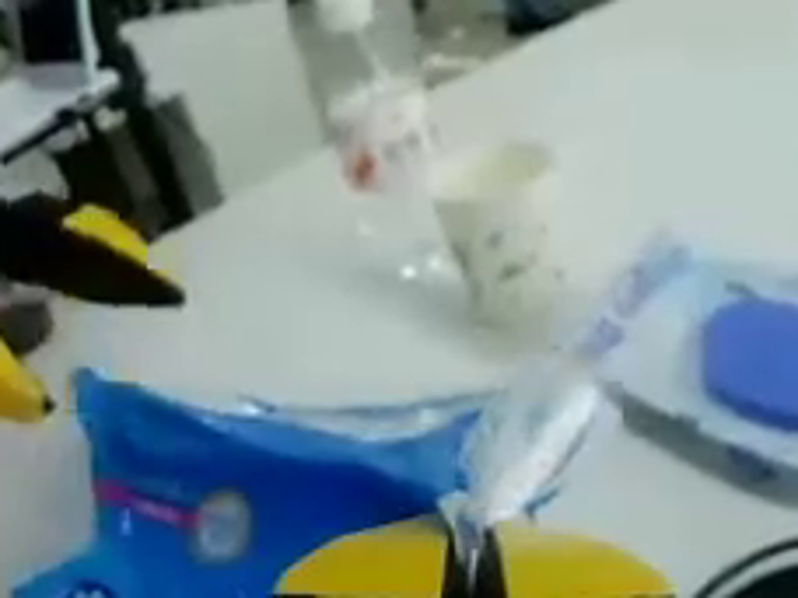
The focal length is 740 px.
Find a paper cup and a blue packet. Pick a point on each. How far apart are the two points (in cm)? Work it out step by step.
Paper cup: at (491, 194), depth ≈ 38.6 cm
Blue packet: at (225, 494), depth ≈ 15.0 cm
Offset in the image plane ≈ 9.5 cm
Depth offset = 38.6 - 15.0 = 23.6 cm
Distance = √(offset in the image plane² + depth offset²) = √(9.5² + 23.6²) = 25.4 cm
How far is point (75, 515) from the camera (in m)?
0.32
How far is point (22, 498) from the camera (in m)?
0.34
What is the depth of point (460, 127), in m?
0.68
